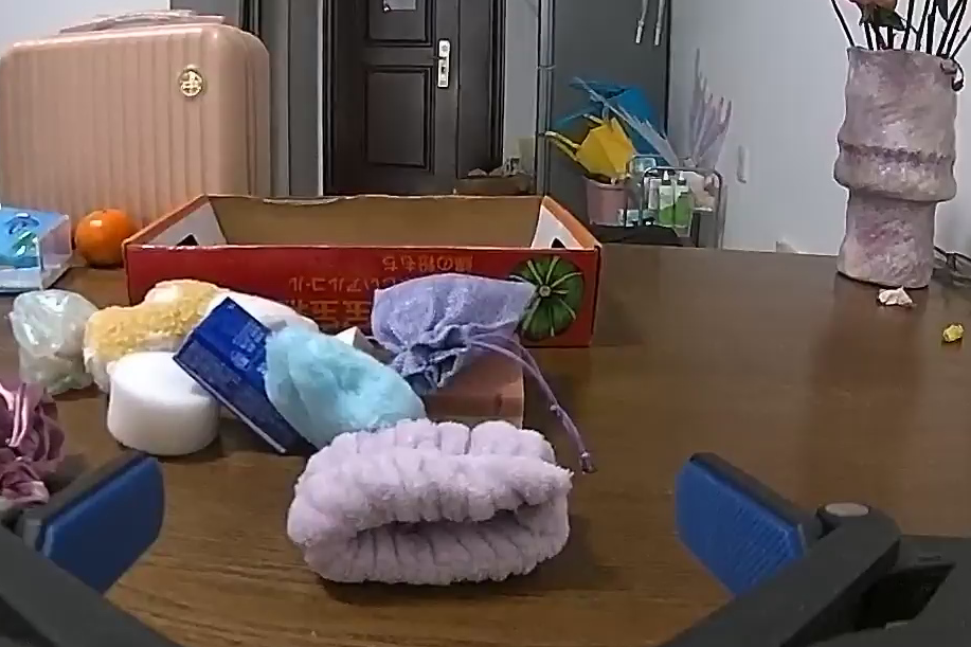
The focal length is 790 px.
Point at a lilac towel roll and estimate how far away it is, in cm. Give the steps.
Pixel: (432, 505)
Endpoints: (292, 501), (569, 504)
Size in pixels = sqrt((569 - 292)^2 + (504 - 501)^2) = 277 px
Actual size ≈ 10.1 cm
Distance from the camera = focal length * actual size / size in pixels = 790 * 10.1 / 277 = 28.8 cm
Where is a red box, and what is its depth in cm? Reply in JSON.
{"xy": [363, 267], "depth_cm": 51.9}
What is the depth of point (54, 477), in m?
0.344
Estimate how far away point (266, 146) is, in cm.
89.7
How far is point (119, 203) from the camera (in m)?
0.800
